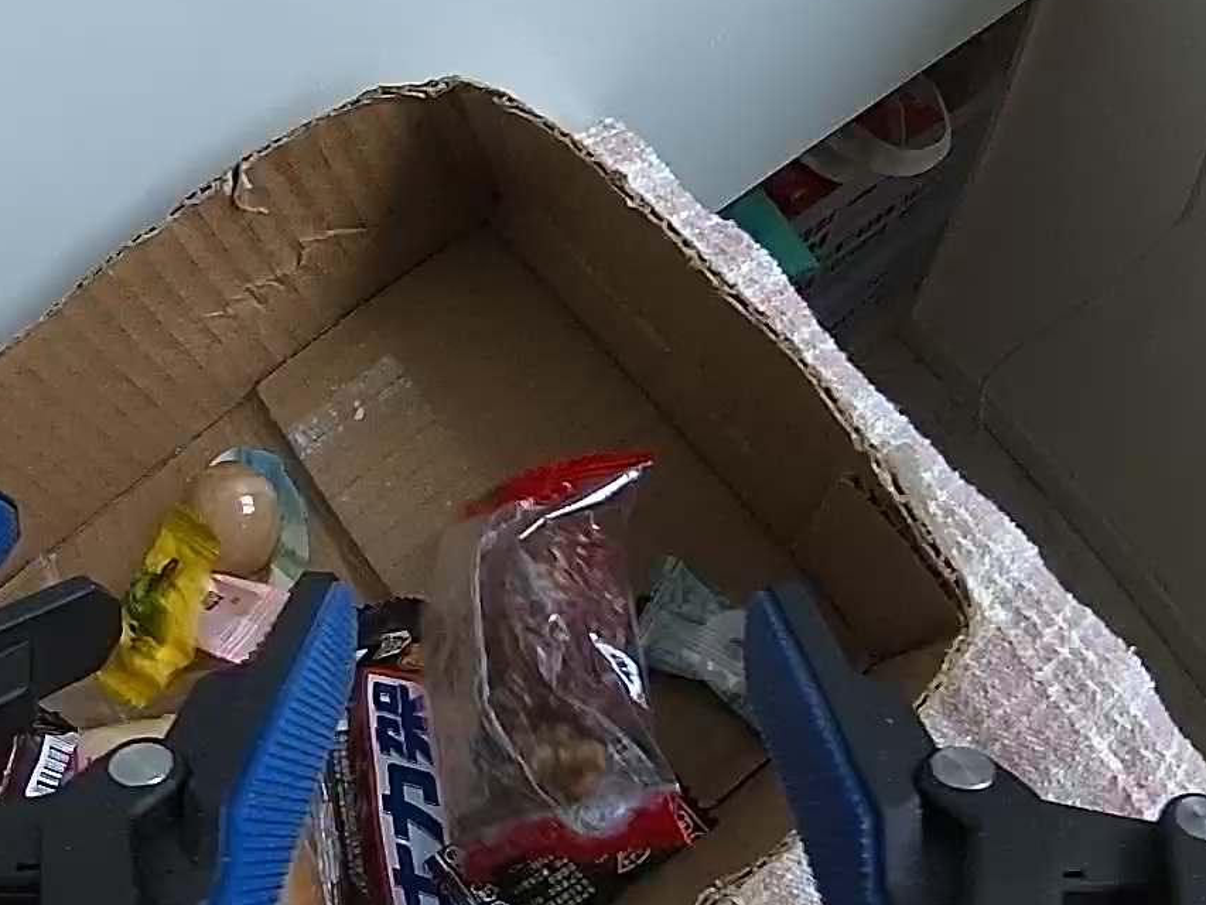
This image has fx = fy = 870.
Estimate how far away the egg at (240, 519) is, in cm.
21.0
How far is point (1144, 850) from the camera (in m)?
0.063
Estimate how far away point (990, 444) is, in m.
0.846
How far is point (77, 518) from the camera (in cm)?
21.7
